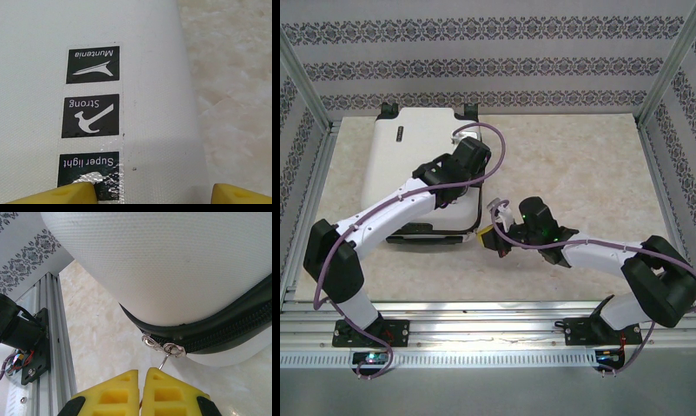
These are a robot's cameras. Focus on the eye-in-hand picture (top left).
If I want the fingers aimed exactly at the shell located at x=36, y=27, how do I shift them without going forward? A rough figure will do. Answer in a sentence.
In the plane at right angles to the fingers, the tool must move to align with the shell located at x=36, y=27 by 3 inches left and 2 inches up.

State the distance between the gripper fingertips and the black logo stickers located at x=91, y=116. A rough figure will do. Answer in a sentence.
Measured at the fingertips, my distance to the black logo stickers located at x=91, y=116 is 2 inches.

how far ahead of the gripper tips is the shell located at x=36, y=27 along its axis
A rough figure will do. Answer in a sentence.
The axial distance from the jaws to the shell located at x=36, y=27 is 4 inches.

